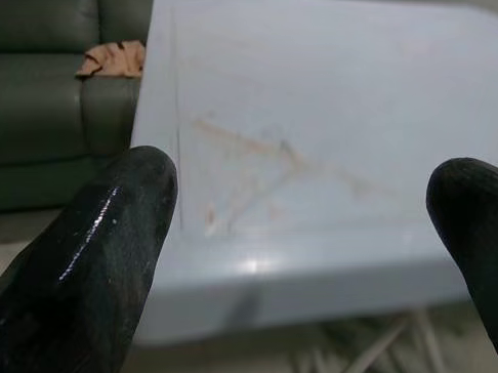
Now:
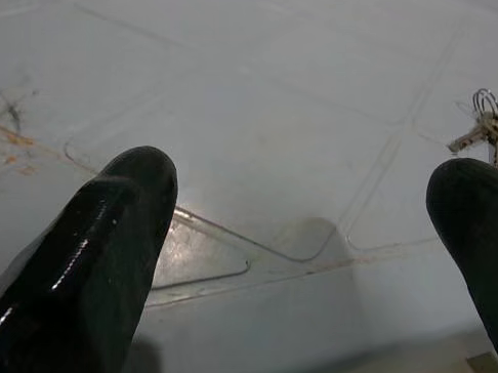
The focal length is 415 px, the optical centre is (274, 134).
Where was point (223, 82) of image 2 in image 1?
[385, 129]
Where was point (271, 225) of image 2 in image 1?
hidden
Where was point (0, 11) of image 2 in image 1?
[251, 97]
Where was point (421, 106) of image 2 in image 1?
out of view
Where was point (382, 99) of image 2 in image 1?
[483, 134]
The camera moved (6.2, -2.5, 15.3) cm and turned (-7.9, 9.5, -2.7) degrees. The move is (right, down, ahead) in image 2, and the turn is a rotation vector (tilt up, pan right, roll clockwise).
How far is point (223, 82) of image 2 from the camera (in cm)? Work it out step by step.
Match in image 1: (385, 129)
Lens distortion: small
With the camera's turn undone = (385, 129) rotated by (7.9, -9.5, 2.7) degrees = (316, 76)
Shift in x = 316 - 223 = 93 px
Pixels from centre = 316 - 274 = 42 px
Depth = (focal length * move right - pixels from centre * move ahead) / shift = (415 * 6.2 - 42 * 15.3) / 93 = (2573 - 642.6) / 93 = 1930.4 / 93 = 20.8 cm
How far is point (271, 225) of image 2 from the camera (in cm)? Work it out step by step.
Match in image 1: hidden, so can't triangulate
Estimated depth ≈ 13.9 cm
